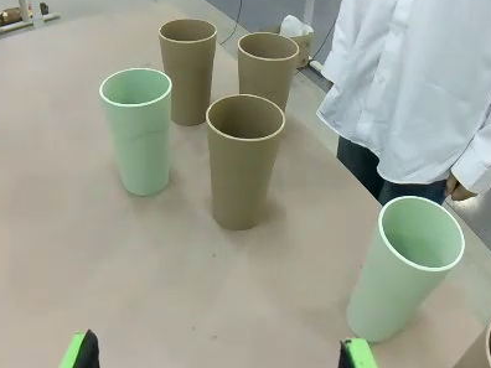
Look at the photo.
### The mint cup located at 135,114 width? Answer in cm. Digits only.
7.2

